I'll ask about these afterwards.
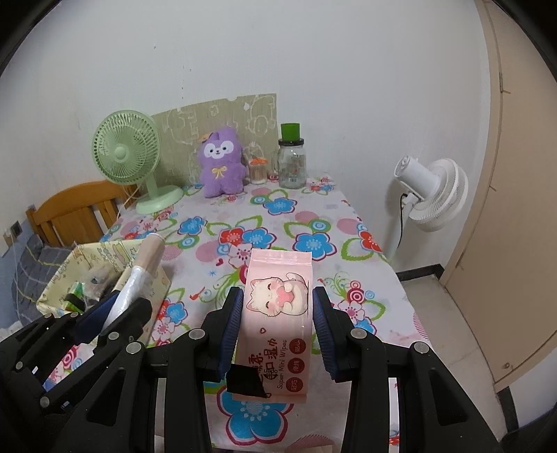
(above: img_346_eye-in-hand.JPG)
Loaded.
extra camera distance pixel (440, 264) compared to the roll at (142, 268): 0.986 metres
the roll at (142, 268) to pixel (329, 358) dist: 0.132 metres
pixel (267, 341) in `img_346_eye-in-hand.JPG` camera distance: 0.102 metres
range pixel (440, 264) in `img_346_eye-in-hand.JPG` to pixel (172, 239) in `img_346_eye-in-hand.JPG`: 1.498 metres
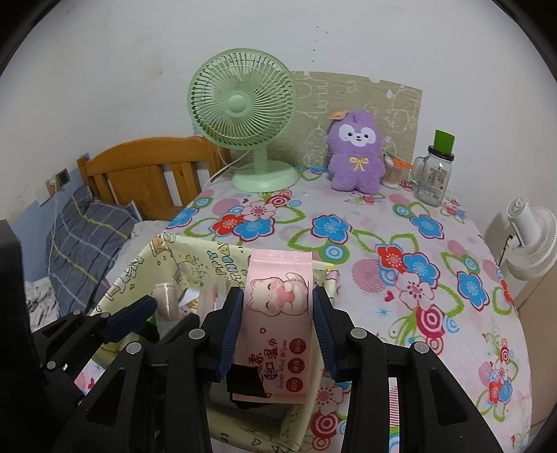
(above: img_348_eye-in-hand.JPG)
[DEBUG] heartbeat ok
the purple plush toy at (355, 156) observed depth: 0.438 metres
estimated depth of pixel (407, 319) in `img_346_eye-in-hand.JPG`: 0.246 metres
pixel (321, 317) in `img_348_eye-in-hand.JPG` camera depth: 0.092 metres
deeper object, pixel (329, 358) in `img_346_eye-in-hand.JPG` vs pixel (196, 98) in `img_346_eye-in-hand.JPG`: pixel (196, 98) in `img_346_eye-in-hand.JPG`
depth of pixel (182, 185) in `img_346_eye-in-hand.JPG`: 0.719 metres
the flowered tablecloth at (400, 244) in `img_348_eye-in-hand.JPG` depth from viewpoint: 0.332 metres
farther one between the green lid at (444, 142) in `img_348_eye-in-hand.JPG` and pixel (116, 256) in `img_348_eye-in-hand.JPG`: pixel (116, 256) in `img_348_eye-in-hand.JPG`
